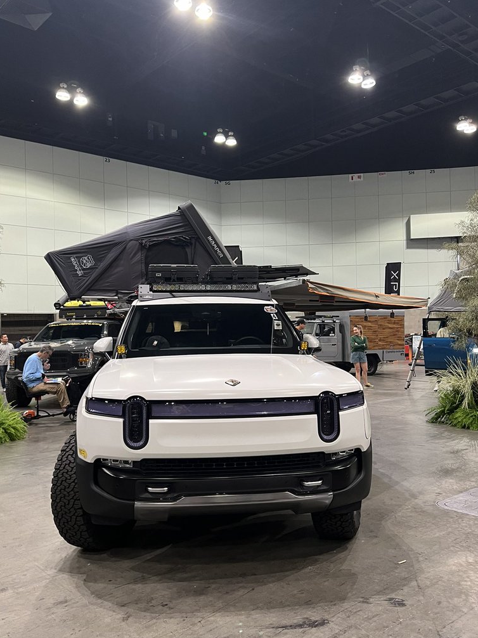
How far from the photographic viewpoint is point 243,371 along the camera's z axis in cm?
323

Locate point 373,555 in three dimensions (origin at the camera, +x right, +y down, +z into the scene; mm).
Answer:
(861, 1511, 3360)

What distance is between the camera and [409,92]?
2135 cm

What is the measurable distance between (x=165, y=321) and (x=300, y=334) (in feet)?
5.59

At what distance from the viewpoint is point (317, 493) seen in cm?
291

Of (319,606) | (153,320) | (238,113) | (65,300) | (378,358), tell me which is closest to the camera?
(319,606)

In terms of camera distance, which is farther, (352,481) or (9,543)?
(9,543)

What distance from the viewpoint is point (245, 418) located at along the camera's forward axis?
2.88 metres

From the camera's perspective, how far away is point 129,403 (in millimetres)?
2851

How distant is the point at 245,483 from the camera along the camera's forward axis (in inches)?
110

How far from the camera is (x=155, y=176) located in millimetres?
28802

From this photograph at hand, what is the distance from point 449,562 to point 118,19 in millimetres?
16190

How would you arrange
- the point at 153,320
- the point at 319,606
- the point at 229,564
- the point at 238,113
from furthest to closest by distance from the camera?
the point at 238,113, the point at 153,320, the point at 229,564, the point at 319,606

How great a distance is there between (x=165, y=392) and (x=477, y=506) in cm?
301

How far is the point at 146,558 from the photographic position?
332 centimetres

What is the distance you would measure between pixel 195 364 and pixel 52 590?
1558 millimetres

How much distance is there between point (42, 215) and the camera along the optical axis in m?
24.9

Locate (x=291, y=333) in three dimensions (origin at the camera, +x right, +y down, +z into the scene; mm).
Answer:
(438, 124, 4370)

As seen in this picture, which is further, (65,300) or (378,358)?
(378,358)

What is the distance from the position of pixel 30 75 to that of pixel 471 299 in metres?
17.2

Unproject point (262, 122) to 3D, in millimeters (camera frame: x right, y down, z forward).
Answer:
(1028, -8823, 23690)

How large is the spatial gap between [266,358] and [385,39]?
16716mm

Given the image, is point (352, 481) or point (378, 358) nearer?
point (352, 481)
